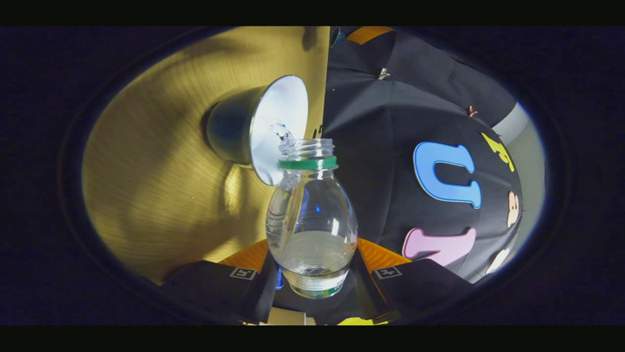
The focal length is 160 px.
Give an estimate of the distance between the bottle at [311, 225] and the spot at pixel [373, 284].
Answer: A straight line from the bottle at [311, 225] to the spot at pixel [373, 284] would be 55 mm long.
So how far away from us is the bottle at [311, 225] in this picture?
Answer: The bottle at [311, 225] sits 86 mm from the camera.
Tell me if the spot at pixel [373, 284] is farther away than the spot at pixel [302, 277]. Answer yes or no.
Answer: no
